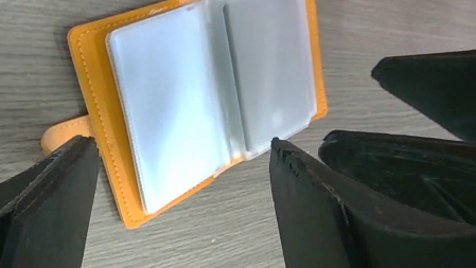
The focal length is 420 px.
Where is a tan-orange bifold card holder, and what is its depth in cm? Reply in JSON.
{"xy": [109, 46], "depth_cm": 18.2}
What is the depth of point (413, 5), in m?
0.34
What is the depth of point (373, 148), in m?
0.14
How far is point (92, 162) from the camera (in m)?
0.14
